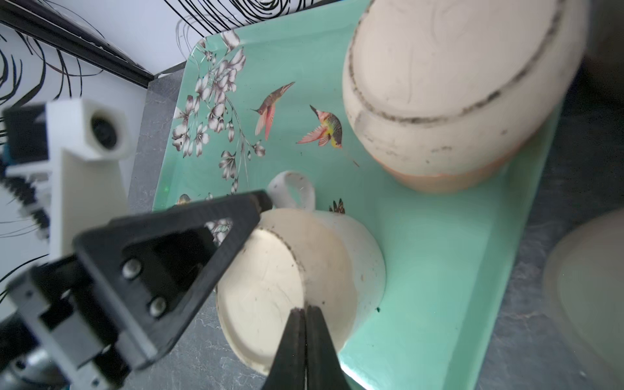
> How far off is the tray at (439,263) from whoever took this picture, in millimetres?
151 mm
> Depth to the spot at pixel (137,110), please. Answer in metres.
0.552 m
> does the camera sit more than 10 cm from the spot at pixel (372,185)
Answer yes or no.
yes
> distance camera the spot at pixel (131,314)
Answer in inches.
3.9 in
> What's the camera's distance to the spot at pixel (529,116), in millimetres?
74 mm
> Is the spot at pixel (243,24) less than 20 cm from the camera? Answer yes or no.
no
